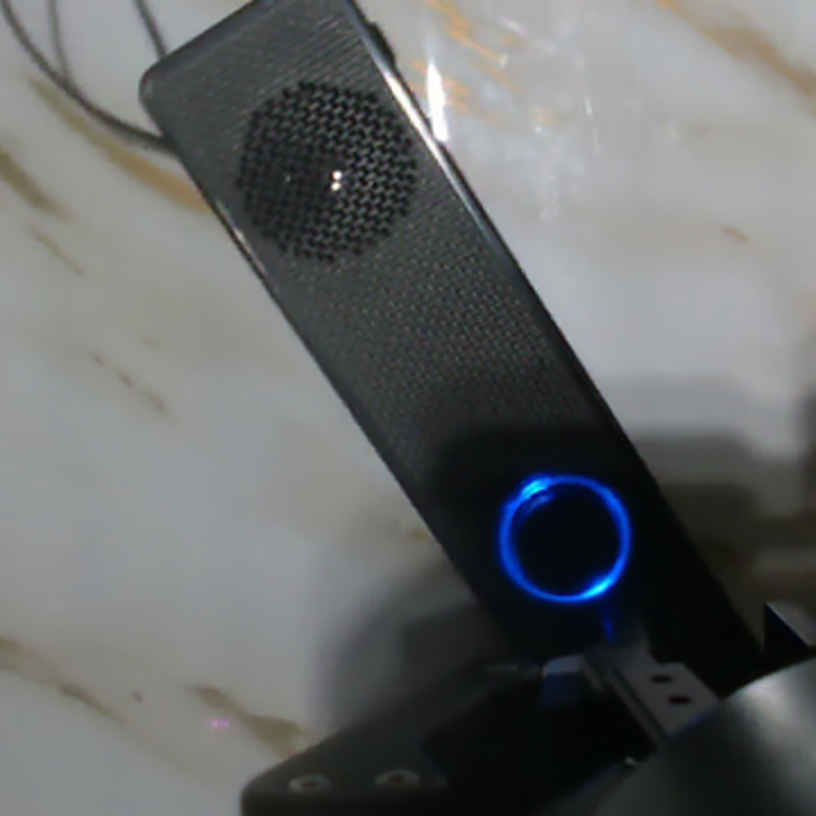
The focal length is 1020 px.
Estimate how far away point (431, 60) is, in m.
0.316
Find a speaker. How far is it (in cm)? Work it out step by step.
Position in the image: (284, 112)
Edges: (363, 430), (544, 312)
Size in pixels = √((544 - 363)² + (430 - 312)²) = 216 px
Real size ≈ 5.7 cm
Distance = focal length · real size / size in pixels = 1020 · 5.7 / 216 = 26.9 cm
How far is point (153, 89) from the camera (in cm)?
26.1
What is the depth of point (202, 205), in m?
0.317
